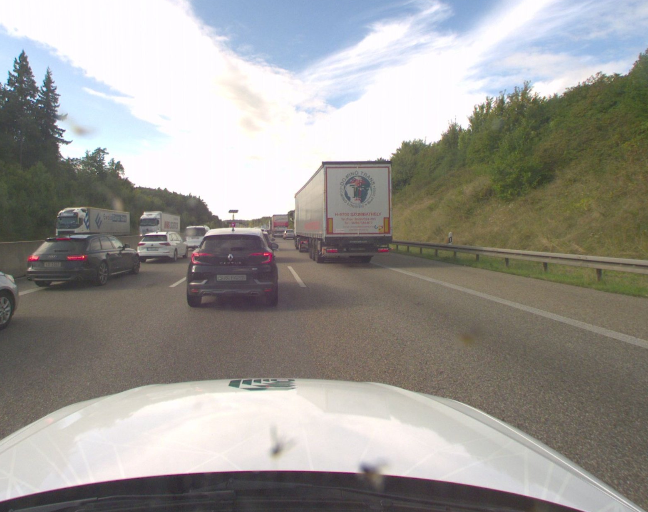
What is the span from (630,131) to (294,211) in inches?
780

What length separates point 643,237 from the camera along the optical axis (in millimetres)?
15364

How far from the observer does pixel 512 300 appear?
29.7ft

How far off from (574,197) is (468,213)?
872 centimetres

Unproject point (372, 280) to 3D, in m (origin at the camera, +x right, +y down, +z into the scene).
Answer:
(1.28, 0.66, 12.24)

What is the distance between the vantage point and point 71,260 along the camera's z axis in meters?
9.48

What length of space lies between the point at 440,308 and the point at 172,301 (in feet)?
17.4

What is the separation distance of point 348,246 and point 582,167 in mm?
16482

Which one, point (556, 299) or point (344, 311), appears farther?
point (556, 299)

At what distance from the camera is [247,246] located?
774 centimetres

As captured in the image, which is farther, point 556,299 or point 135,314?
point 556,299

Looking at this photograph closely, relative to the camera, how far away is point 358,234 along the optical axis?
50.3 ft

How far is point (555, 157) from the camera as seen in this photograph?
96.2 feet

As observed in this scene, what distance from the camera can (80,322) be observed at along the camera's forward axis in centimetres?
614

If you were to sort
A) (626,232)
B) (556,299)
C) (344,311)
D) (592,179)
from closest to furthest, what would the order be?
(344,311) < (556,299) < (626,232) < (592,179)

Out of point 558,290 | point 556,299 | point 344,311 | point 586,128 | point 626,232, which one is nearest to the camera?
point 344,311

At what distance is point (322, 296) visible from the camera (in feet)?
29.8

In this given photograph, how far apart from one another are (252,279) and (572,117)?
35.5m

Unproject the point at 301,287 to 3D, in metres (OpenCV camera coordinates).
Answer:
(-0.65, 0.78, 10.28)

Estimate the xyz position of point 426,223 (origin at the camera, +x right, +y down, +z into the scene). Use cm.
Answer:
(835, -283, 3620)

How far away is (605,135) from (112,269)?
28893 millimetres

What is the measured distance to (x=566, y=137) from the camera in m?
30.0

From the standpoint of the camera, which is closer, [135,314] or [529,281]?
[135,314]
